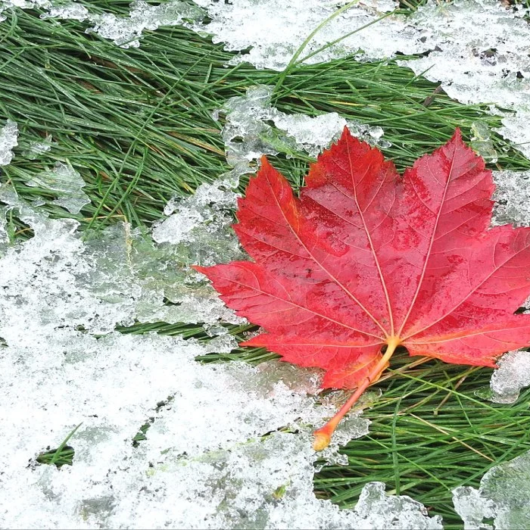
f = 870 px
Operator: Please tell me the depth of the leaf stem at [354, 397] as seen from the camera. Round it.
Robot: It's 27 centimetres away.
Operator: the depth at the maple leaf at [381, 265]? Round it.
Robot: I'd say 28 centimetres.
